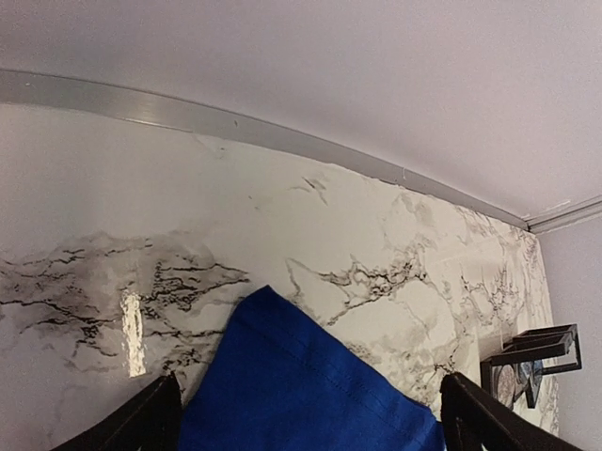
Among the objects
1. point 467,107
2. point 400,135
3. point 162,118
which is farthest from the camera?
point 400,135

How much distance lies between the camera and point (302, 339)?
0.131 m

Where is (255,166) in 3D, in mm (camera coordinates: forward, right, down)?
(150, -25, -31)

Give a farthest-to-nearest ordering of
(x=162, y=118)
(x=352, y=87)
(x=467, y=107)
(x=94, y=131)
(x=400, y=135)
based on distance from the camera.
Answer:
(x=400, y=135) → (x=467, y=107) → (x=352, y=87) → (x=162, y=118) → (x=94, y=131)

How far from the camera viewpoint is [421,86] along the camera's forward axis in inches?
6.47

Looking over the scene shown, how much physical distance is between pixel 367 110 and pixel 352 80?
0.100 feet

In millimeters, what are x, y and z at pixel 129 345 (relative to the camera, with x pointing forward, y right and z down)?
(93, -61, 39)

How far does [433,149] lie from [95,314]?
0.249 meters

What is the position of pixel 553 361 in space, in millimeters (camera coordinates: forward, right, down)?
(456, 483, 255)

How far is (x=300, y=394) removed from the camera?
122 mm

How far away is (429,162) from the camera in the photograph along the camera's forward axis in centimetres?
26.0

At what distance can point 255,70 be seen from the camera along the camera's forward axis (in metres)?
0.140

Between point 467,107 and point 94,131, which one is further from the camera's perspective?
point 467,107

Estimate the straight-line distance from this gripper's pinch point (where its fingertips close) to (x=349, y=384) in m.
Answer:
0.055

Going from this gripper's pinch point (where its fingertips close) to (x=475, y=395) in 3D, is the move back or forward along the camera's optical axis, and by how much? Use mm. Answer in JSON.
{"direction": "back", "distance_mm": 21}

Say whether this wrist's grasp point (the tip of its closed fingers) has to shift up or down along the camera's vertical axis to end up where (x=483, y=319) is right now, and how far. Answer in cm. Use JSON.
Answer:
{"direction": "down", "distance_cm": 3.2}

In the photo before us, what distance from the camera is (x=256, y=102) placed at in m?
0.161

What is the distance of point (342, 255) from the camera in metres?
0.169

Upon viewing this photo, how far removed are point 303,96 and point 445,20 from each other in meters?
0.086

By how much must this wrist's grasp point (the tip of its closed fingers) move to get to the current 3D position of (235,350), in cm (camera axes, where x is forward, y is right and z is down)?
(2.2, -2.9, -0.7)

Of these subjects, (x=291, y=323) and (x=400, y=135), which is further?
(x=400, y=135)

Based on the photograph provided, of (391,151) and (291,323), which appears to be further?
(391,151)

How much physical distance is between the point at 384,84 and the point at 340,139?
0.052 m

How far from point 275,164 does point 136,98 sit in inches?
3.00

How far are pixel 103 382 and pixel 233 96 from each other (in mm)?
143

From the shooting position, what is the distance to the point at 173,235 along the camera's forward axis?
0.115m

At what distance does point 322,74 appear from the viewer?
0.149 meters
